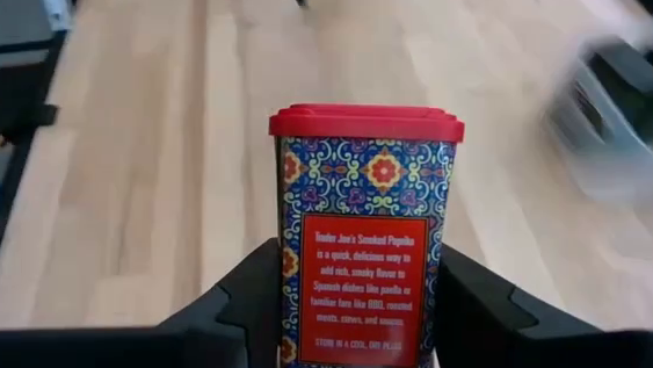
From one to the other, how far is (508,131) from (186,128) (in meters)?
0.329

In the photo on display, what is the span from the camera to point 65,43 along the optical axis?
473mm

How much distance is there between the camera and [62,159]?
376mm

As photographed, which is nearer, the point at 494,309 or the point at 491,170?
the point at 494,309

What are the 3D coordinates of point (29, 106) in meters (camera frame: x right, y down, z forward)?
(-0.331, -0.087, 0.411)

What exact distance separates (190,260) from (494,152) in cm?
29.7

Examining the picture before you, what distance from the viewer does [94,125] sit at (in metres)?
0.398

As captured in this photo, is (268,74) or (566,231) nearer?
(566,231)

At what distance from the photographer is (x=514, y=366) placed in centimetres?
5.8

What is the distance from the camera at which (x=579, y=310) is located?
0.287 metres

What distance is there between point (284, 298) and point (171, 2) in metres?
0.547

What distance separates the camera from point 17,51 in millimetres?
511

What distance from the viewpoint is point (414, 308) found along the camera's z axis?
0.082 metres

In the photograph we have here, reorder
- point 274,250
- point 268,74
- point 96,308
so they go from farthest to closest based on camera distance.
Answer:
point 268,74 → point 96,308 → point 274,250

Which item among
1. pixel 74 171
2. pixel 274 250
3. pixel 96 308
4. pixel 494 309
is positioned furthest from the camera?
pixel 74 171

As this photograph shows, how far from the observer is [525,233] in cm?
32.1

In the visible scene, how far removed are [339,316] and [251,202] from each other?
0.272m

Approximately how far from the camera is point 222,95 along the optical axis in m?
0.416

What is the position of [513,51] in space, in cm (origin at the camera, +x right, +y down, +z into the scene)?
(21.5, -15.2, 43.7)

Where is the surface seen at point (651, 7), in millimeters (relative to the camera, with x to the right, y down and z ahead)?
(394, -214, 464)

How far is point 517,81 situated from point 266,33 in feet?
0.980

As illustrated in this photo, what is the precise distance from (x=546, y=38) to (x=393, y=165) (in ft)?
1.553
